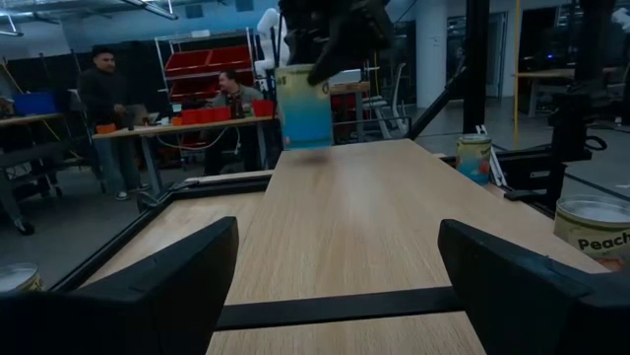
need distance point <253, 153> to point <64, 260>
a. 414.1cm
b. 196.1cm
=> b
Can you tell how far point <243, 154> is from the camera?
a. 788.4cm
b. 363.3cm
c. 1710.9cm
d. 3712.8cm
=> b
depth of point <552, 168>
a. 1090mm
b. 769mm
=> b
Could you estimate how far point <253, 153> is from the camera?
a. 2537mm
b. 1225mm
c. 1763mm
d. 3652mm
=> d
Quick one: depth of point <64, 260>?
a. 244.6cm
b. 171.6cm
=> a
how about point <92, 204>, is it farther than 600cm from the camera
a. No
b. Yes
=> a
